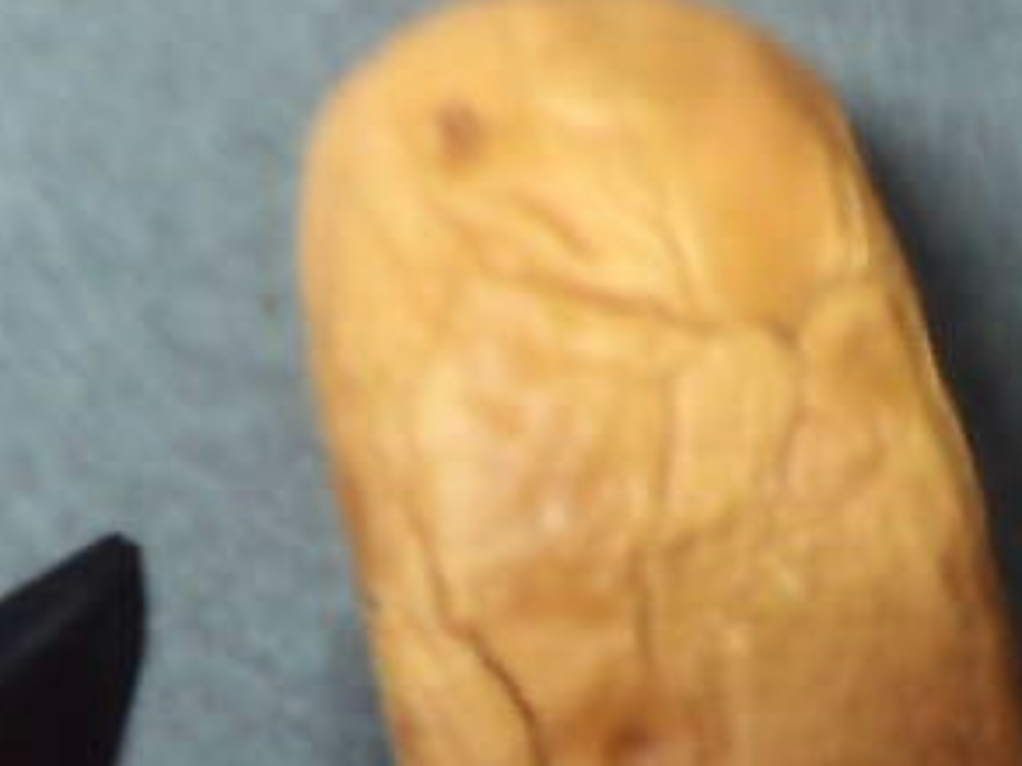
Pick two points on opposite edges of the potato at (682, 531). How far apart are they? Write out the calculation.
Real size ≈ 4.4 cm
Opposite edges: (362, 601), (974, 469)
Size in pixels = sqrt((974 - 362)^2 + (601 - 469)^2) = 626 px
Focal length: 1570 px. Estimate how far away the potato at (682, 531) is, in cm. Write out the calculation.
Depth = focal length * real size / size in pixels = 1570 * 4.4 / 626 = 11.0 cm
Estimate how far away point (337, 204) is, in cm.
12.3
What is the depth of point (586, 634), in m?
0.104
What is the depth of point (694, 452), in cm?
10.8
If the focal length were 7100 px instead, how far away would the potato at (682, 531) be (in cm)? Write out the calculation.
Depth = focal length * real size / size in pixels = 7100 * 4.4 / 626 = 49.9 cm
